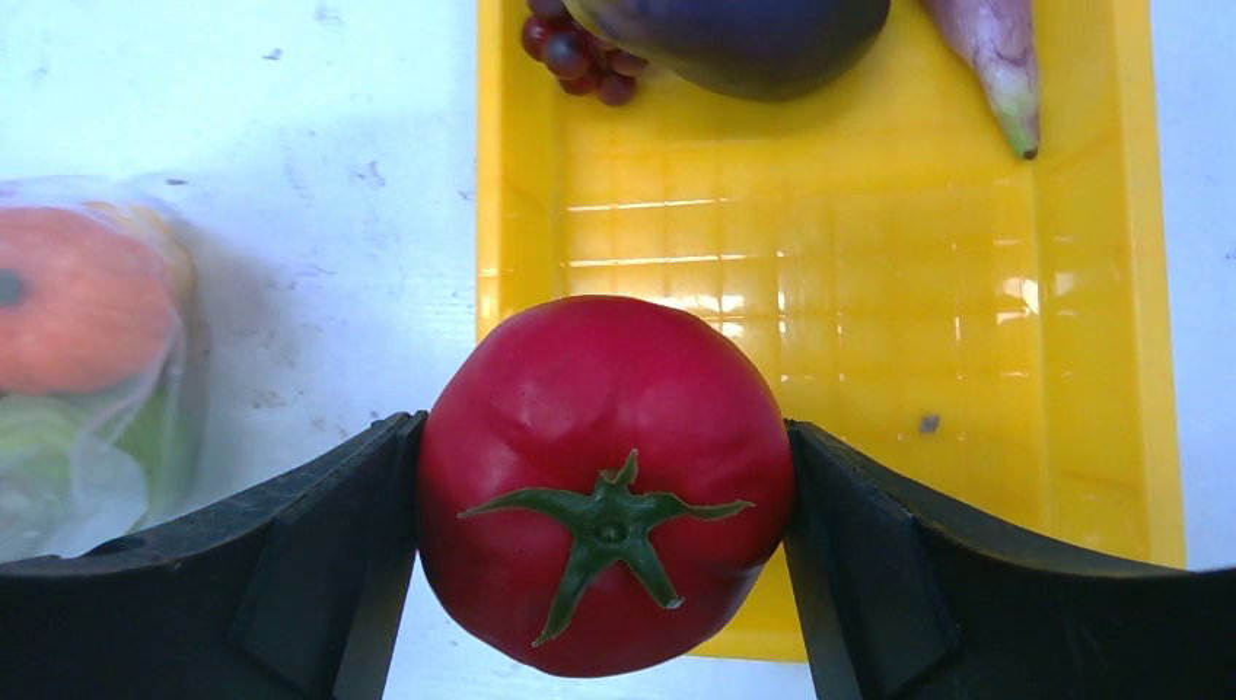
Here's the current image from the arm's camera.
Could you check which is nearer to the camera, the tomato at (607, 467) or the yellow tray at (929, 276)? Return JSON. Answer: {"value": "tomato"}
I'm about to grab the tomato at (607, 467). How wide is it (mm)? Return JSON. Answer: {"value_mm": 68}
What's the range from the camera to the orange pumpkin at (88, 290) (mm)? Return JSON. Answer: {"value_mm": 252}
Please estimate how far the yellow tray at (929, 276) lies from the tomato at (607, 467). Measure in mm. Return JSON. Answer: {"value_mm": 229}
